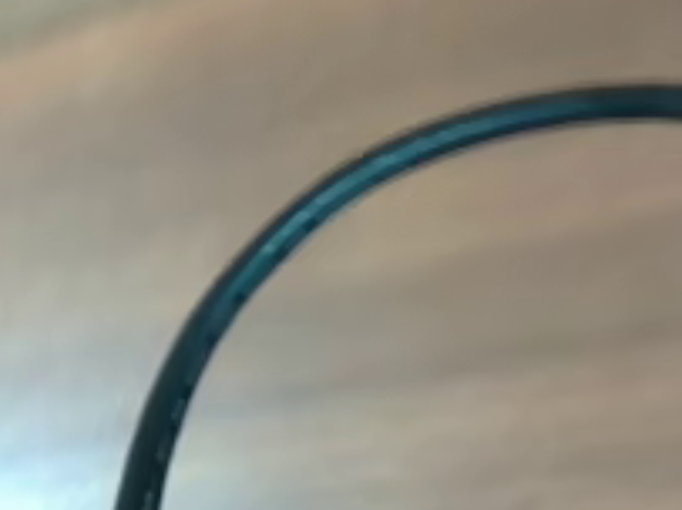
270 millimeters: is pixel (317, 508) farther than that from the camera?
Yep

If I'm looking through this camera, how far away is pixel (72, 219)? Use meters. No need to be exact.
0.50 meters

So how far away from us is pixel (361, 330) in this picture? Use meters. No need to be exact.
0.43 meters

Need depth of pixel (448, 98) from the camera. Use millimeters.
467 millimeters

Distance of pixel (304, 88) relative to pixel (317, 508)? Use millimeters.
191 millimeters

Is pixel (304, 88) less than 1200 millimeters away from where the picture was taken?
Yep

